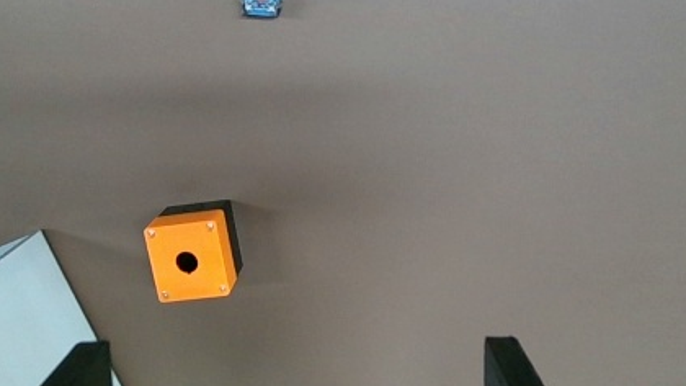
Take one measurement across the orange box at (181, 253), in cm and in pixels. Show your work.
Real size ≈ 8.7 cm
Edges: (148, 258), (238, 246)
Apparent size = √((238 − 148)² + (258 − 246)²) = 91 px
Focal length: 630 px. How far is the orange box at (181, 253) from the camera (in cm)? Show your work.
Depth = focal length × real size / apparent size = 630 × 8.7 / 91 = 60.2 cm
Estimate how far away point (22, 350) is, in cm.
57.4
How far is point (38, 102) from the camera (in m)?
0.652
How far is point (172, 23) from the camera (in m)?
0.627
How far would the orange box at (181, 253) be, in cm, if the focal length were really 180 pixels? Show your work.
Depth = focal length × real size / apparent size = 180 × 8.7 / 91 = 17.2 cm
